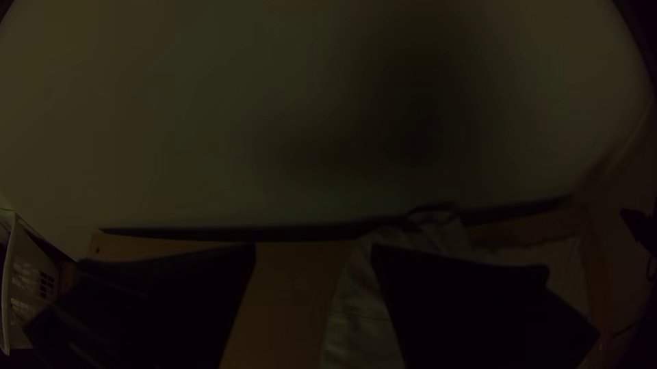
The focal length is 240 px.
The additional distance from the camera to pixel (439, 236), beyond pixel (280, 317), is 69 millimetres.
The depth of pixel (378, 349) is 205 millimetres.
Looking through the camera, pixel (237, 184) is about 231 millimetres away.
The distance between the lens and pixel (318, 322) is 226 millimetres.
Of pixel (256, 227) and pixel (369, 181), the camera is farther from pixel (256, 227).
